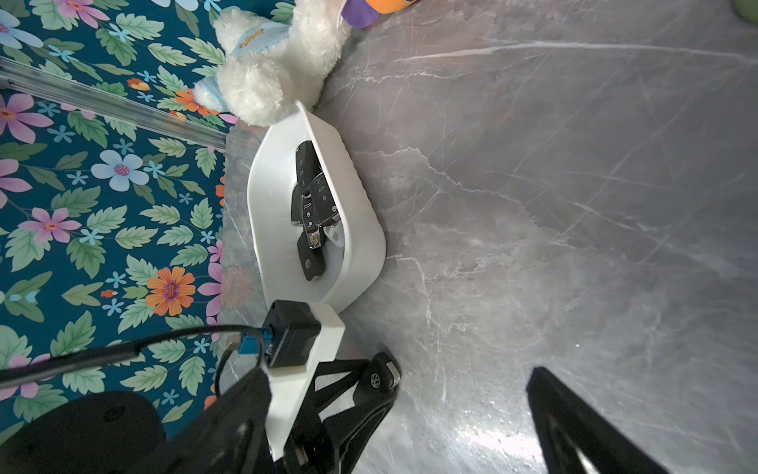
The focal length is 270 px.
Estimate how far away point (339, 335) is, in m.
0.175
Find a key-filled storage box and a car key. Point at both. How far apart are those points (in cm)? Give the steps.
Key-filled storage box: at (353, 262), depth ≈ 22.8 cm
Car key: at (312, 257), depth ≈ 33.7 cm
Offset in the image plane ≈ 6.7 cm
Depth offset = 33.7 − 22.8 = 10.9 cm
Total distance = √(offset in the image plane² + depth offset²) = √(6.7² + 10.9²) = 12.8 cm
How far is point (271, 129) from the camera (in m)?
0.332
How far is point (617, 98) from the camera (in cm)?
16.9
